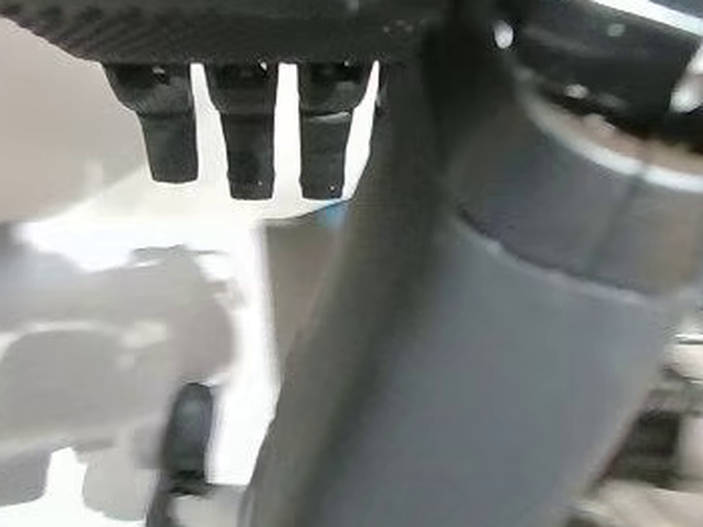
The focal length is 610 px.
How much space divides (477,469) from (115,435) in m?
0.734

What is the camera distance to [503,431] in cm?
7.2

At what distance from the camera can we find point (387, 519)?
83 millimetres

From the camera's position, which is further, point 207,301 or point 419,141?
point 207,301

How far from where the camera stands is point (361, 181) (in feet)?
0.242

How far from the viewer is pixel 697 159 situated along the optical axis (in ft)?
0.184

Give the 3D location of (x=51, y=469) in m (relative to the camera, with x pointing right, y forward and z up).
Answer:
(-0.335, 0.674, -0.229)

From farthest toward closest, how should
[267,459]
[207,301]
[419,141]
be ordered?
1. [207,301]
2. [267,459]
3. [419,141]

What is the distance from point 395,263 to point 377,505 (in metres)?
0.036

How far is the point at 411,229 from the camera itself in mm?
63

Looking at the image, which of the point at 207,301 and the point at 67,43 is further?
the point at 207,301

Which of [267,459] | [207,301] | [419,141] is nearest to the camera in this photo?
[419,141]

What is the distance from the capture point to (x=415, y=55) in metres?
0.063

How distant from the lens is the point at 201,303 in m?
0.789

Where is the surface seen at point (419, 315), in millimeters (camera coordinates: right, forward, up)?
(7, 64, -5)

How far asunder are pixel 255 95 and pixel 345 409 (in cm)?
7.0

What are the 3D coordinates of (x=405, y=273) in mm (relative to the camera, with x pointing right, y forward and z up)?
(5, 63, -1)

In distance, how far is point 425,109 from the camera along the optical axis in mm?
62

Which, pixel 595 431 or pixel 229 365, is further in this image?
pixel 229 365

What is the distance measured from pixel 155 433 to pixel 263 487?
71.5 cm

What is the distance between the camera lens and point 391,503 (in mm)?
81

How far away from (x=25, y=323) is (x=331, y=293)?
2.232 feet
